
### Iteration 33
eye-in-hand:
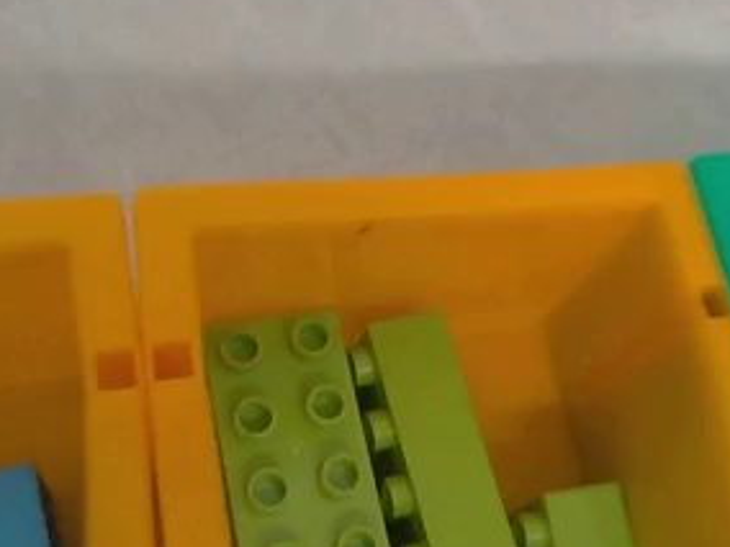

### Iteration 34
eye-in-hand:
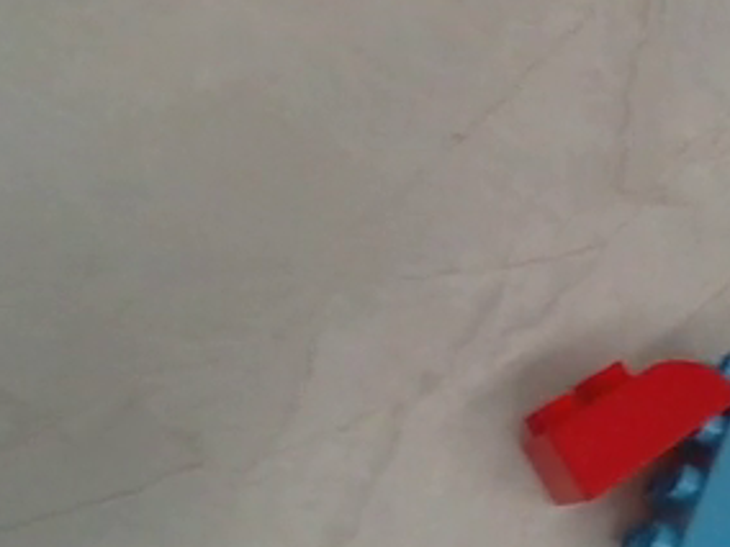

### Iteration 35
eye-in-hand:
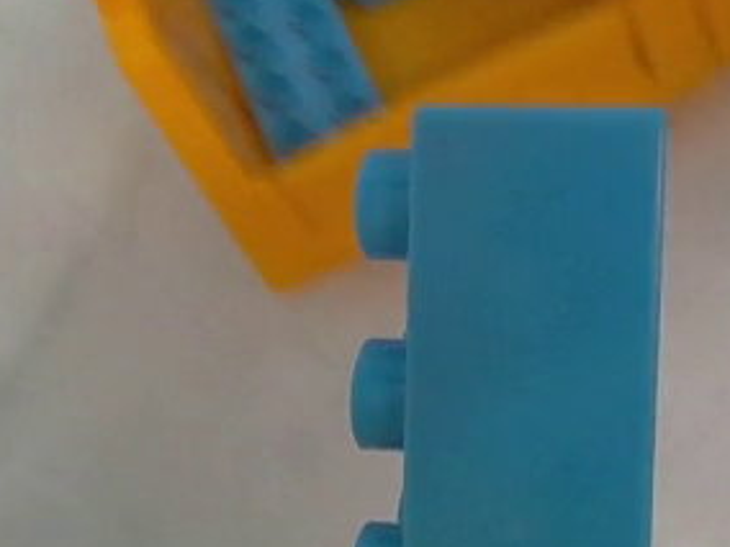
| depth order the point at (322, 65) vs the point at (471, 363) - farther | point at (322, 65) |
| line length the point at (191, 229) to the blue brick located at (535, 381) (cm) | 22 |
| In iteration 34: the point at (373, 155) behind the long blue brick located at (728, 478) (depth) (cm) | 5 |
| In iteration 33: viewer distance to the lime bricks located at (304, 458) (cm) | 22 |
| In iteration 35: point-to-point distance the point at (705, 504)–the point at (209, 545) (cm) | 12 |
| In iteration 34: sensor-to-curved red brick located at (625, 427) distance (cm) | 24 |
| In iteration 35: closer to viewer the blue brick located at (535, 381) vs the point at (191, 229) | blue brick located at (535, 381) |
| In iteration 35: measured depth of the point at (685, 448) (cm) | 24 |
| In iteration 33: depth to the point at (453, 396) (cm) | 24 |
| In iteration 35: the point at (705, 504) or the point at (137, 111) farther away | point at (137, 111) |
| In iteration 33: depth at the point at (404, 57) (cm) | 31 |
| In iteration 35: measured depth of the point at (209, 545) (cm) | 26 |
